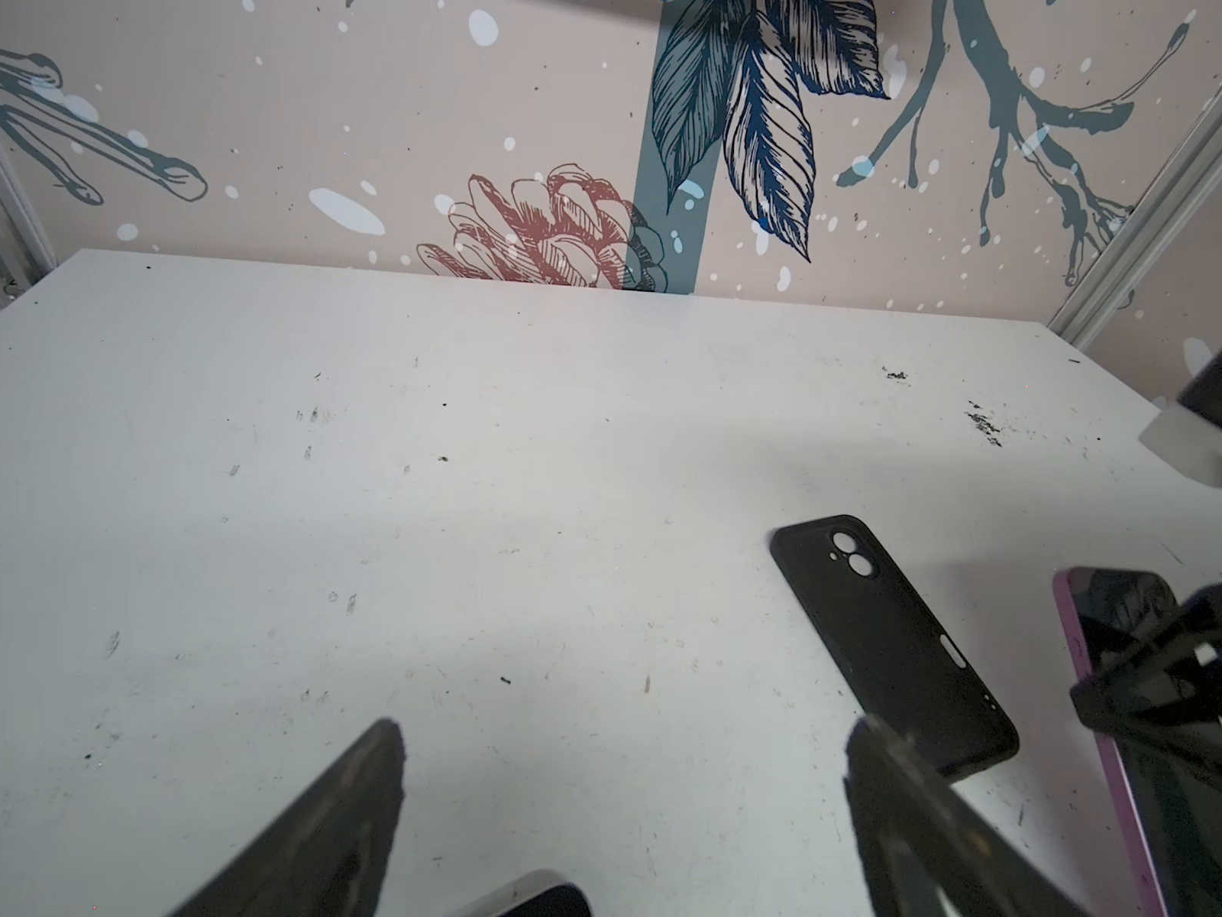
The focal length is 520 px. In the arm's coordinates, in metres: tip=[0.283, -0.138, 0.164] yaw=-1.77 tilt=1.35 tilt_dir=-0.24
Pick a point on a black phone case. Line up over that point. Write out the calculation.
Black phone case: pixel (882, 635)
Spot straight below the gripper: below the picture
Offset right in the picture ≈ 0.187 m
Offset up in the picture ≈ 0.130 m
Picture right, in the arm's axes = (cos(yaw), sin(yaw)) = (cos(-1.77), sin(-1.77)) = (-0.198, -0.980)
Picture up, in the arm's axes = (-sin(yaw), cos(yaw)) = (0.980, -0.198)
Move = offset right * picture right + offset up * picture up = 0.187 * (-0.198, -0.980) + 0.130 * (0.980, -0.198) = (0.090, -0.209) m
New position = tip + move = (0.283, -0.138) + (0.090, -0.209) = (0.373, -0.347) m
Length of the move = sqrt(0.090^2 + (-0.209)^2) = 0.228 m
Lined up before moving (within 0.02 m)? 0.228 >= 0.02, so no
